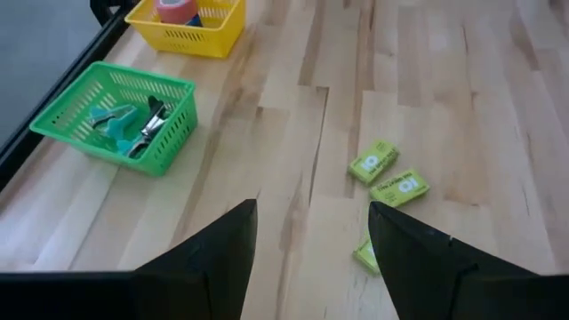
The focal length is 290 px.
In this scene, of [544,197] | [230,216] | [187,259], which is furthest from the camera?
[544,197]

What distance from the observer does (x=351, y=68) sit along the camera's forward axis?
410 millimetres

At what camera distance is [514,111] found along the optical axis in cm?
34.9

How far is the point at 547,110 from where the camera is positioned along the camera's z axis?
0.346 metres

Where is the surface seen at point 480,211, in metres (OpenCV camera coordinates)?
(0.198, 0.049, 0.292)

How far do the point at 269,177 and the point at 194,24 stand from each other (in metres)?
0.306

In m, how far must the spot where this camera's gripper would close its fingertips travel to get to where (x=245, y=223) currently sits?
0.031

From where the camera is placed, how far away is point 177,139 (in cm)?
34.4

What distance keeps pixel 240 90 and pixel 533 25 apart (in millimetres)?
453

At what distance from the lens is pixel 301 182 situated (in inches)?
12.75

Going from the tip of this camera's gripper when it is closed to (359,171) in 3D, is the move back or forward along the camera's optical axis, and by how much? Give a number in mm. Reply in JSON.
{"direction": "forward", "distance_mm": 200}

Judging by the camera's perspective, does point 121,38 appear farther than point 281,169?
Yes

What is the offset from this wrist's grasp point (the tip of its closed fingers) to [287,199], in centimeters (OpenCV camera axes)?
(-1.0, 2.1, 20.6)

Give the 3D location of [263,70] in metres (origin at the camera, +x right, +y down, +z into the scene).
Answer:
(-0.034, -0.134, 0.418)

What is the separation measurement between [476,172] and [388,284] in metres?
0.287

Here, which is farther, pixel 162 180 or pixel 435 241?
pixel 162 180

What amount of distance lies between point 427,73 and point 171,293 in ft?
1.415

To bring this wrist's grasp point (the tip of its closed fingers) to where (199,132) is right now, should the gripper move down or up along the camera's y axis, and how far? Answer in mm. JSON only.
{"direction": "up", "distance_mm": 58}

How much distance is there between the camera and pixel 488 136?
33.4 cm

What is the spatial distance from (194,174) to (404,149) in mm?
247

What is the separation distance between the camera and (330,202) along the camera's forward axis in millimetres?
311

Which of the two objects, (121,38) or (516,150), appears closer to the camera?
(516,150)

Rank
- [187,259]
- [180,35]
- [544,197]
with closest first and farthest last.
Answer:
[187,259]
[544,197]
[180,35]

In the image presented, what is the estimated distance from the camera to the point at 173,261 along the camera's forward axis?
62mm

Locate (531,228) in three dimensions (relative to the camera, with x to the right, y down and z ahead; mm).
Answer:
(240, 65, 280)

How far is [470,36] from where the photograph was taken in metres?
0.428

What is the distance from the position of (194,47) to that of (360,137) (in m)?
0.289
